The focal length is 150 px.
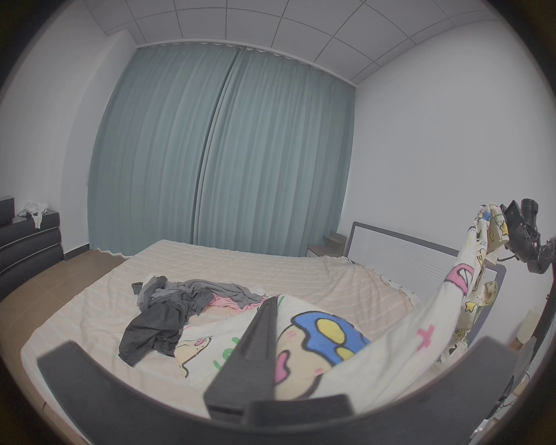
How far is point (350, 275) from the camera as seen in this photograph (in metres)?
1.001

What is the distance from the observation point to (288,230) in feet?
5.551

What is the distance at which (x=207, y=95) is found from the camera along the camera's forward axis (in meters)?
1.239

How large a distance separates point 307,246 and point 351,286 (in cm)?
100.4

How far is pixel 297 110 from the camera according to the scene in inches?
59.35

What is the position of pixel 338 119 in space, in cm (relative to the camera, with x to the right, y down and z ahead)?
(80.3, -134.9, 164.0)

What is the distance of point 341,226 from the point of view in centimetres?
184.3

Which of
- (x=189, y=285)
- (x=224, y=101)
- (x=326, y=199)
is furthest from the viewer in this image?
(x=326, y=199)

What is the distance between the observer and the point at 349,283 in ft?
3.075

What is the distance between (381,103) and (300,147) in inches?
45.05

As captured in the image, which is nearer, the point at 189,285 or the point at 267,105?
the point at 189,285

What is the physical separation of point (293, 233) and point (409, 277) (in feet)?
4.032

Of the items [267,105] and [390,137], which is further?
[267,105]

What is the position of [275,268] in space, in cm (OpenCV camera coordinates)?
(-0.9, 36.3, 113.6)

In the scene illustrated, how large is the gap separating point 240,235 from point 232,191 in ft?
1.578

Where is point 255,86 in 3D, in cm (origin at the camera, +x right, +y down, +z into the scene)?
(-25.0, -156.8, 134.7)

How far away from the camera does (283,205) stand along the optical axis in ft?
5.445

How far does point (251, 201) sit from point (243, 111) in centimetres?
101.0

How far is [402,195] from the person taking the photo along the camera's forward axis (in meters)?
1.040

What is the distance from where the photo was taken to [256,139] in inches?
57.57

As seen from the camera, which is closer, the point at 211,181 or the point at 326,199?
the point at 211,181

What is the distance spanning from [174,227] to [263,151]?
123.6 cm

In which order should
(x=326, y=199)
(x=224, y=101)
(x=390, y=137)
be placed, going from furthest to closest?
(x=326, y=199), (x=224, y=101), (x=390, y=137)
